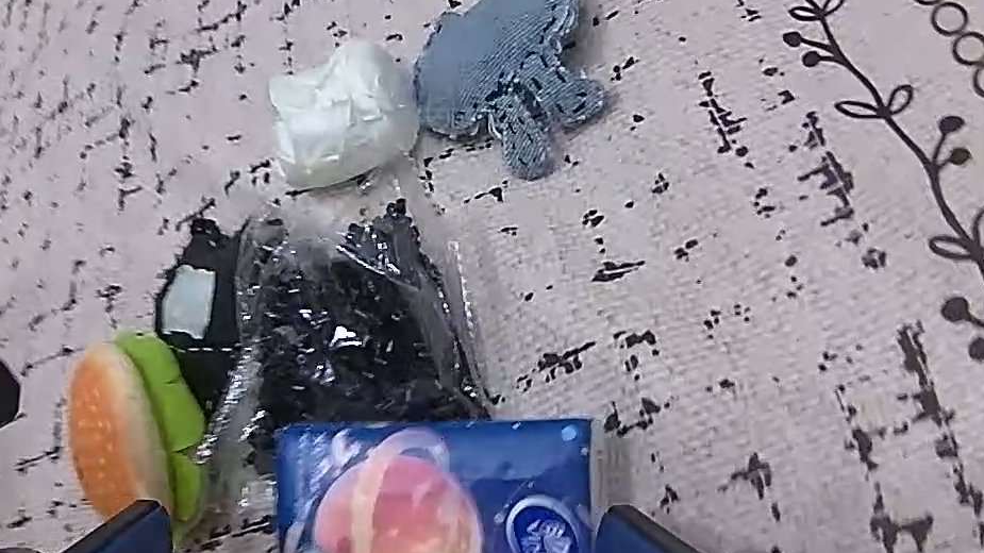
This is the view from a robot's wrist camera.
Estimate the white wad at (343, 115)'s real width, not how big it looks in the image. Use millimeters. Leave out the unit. 44
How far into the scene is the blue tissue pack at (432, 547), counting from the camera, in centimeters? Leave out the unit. 16
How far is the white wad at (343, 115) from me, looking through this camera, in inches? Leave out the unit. 9
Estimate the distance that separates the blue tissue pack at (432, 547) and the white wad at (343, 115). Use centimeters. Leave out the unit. 12
